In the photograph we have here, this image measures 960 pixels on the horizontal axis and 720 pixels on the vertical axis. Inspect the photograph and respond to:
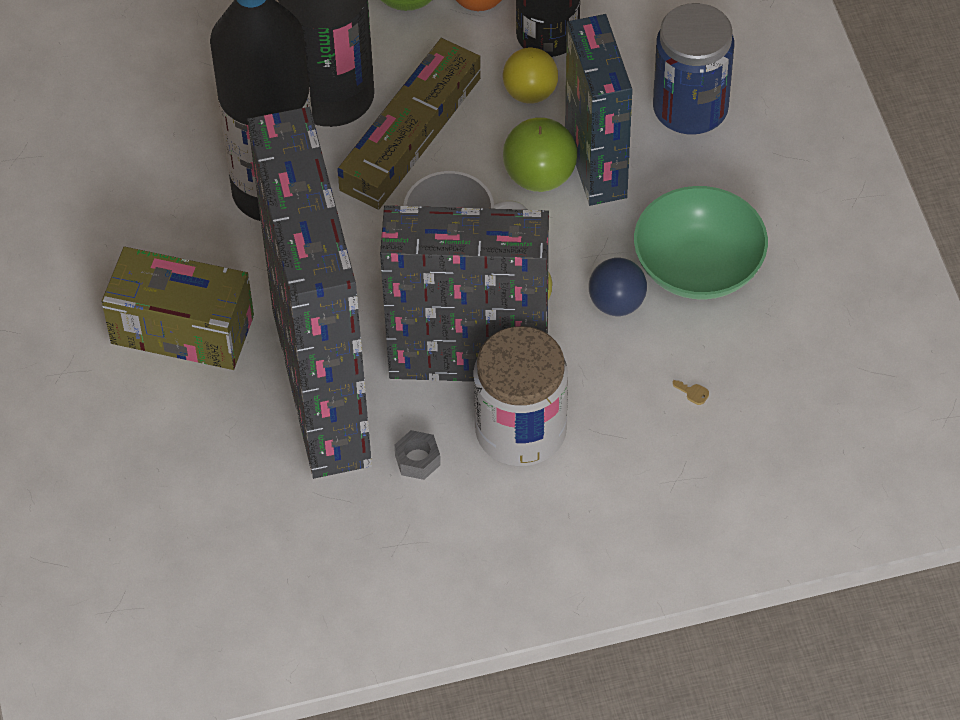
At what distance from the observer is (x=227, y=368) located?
278.6 centimetres

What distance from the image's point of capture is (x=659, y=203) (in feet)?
9.324

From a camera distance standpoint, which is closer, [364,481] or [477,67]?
[364,481]

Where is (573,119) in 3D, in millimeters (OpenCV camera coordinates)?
(93, -238, 2872)

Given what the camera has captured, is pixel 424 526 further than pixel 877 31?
No

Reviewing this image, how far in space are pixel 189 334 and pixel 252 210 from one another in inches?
7.11

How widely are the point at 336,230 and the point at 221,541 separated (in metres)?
0.353

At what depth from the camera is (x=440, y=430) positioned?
274.6cm

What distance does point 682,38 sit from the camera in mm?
2843

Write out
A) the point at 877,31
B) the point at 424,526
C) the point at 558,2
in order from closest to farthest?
the point at 424,526 < the point at 558,2 < the point at 877,31

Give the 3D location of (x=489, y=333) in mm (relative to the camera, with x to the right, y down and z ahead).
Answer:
(9, -25, 2704)

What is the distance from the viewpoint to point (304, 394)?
259.5cm

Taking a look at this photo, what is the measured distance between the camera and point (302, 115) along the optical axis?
101.20 inches

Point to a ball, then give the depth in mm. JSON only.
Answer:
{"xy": [617, 286], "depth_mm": 2770}

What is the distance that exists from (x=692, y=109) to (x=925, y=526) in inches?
19.64

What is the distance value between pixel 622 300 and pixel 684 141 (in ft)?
0.778

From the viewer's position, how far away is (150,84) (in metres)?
2.981

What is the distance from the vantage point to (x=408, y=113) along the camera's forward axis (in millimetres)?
2906
